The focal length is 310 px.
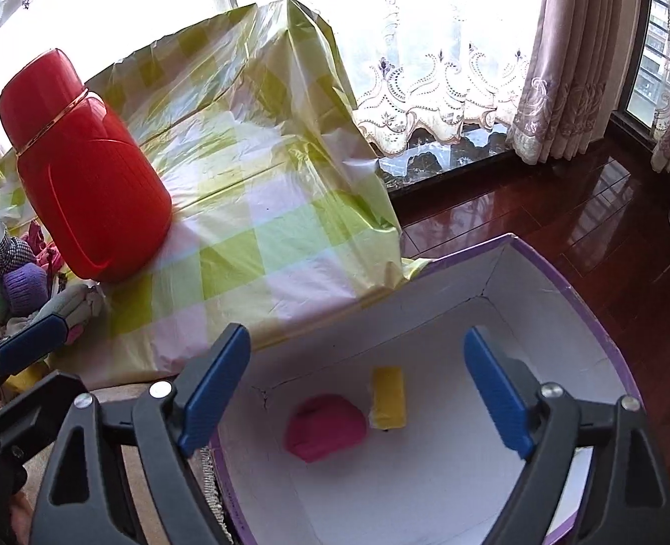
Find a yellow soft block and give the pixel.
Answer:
(388, 398)

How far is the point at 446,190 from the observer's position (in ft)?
3.580

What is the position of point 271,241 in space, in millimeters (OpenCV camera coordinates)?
(-54, -26, 254)

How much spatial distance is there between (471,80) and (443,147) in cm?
31.2

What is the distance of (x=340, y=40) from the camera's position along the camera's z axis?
2.063 ft

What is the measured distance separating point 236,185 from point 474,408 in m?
0.343

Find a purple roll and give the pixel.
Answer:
(24, 288)

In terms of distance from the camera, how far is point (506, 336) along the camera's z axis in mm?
306

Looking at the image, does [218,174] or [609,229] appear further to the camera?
[609,229]

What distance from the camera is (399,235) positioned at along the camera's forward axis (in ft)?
0.797

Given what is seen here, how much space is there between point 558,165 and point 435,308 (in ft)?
4.260

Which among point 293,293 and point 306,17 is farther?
point 306,17

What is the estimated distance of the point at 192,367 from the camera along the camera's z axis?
3.43 inches

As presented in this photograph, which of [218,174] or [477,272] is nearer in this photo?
[477,272]

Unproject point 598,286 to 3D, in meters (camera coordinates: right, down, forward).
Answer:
(0.888, 0.073, 0.754)

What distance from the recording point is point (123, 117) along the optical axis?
481mm

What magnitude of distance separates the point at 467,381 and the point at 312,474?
188 mm

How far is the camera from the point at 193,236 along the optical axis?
0.276 meters

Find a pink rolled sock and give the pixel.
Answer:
(326,426)

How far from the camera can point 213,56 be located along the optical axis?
444 millimetres
